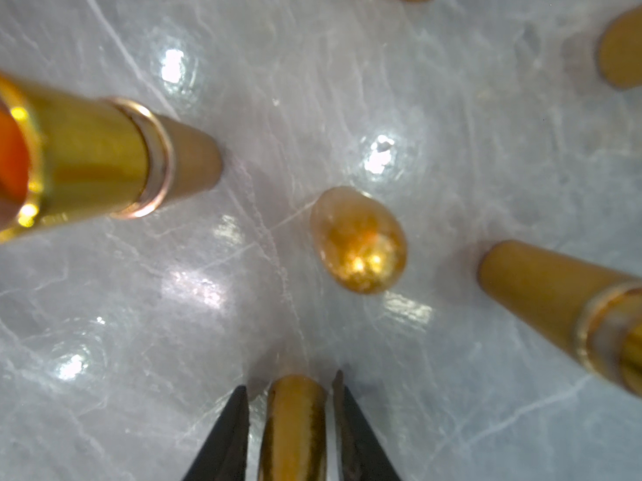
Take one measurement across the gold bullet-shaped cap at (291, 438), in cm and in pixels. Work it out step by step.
Physical size ~ 1.7 cm
Endpoints: (263, 437), (325, 440)
Size in the image = sqrt((325 - 263)**2 + (440 - 437)**2) = 62 px
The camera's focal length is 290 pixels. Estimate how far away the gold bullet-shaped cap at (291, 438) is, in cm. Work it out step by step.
Depth = focal length * physical size / size in the image = 290 * 1.7 / 62 = 8.0 cm
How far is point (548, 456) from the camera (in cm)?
10.0
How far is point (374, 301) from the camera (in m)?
0.09
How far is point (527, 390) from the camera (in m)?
0.10
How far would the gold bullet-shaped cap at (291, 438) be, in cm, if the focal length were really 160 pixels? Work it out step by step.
Depth = focal length * physical size / size in the image = 160 * 1.7 / 62 = 4.4 cm
